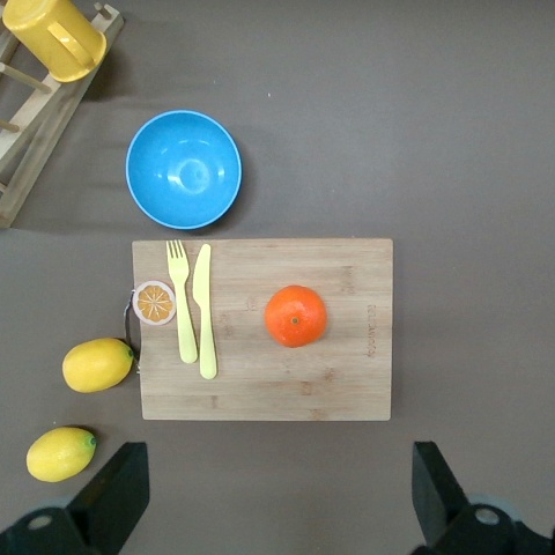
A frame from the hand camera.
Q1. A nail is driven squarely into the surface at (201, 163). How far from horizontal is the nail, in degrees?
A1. 81

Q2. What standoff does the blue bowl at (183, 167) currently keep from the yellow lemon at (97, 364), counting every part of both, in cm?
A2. 15.9

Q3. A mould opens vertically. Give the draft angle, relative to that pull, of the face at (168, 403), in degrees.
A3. 88

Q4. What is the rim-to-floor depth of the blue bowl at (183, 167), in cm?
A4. 4.2

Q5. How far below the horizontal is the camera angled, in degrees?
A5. 82

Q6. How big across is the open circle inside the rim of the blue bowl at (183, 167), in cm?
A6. 12.2

